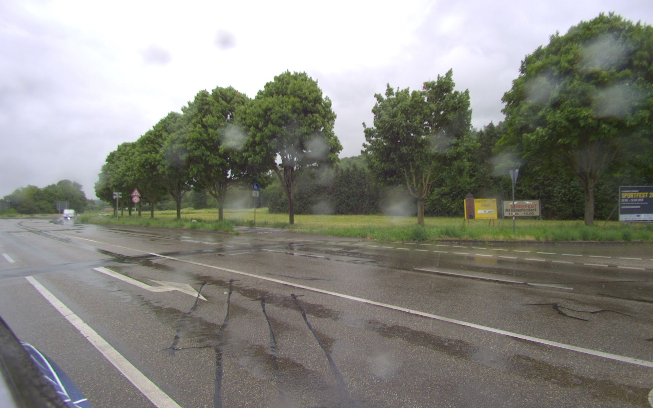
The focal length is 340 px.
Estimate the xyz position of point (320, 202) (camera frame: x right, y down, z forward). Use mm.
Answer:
(-126, -138, 64678)

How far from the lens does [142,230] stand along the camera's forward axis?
89.0 feet

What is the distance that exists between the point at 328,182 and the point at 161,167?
3473 centimetres

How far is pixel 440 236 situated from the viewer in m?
15.2

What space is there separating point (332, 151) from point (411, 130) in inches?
241

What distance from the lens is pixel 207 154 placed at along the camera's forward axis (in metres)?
27.2

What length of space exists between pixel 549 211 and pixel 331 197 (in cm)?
3410

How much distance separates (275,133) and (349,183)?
133 ft

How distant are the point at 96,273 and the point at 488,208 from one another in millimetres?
21783

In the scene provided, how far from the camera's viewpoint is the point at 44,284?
6.65 m

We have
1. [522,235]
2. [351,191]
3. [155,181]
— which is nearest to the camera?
[522,235]

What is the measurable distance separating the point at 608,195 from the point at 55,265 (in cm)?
4503

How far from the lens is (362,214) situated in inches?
2241

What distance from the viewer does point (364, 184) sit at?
192 feet

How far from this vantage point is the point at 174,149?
2764 cm

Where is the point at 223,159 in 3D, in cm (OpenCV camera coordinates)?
(-896, -389, 3110)

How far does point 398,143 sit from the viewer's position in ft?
66.0

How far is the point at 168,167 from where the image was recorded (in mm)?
30803

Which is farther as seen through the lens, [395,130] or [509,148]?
[509,148]

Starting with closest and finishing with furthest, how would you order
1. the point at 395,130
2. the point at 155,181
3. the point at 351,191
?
the point at 395,130
the point at 155,181
the point at 351,191

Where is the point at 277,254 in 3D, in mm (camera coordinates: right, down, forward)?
(-1426, 1618, 10885)

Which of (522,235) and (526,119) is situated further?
(526,119)

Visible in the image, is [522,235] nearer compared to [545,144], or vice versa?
[522,235]
